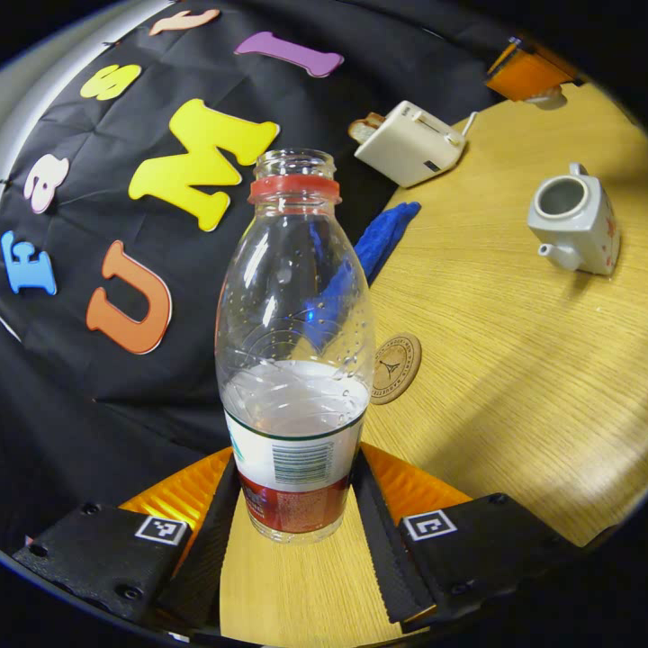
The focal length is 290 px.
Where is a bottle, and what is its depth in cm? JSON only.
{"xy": [293, 311], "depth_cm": 8.8}
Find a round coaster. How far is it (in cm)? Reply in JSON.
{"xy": [397, 354], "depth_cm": 32.7}
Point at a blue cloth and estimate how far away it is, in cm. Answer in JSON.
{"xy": [382, 237], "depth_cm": 50.8}
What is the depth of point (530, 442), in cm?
12.6
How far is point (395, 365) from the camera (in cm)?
31.7
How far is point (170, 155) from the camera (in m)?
0.540
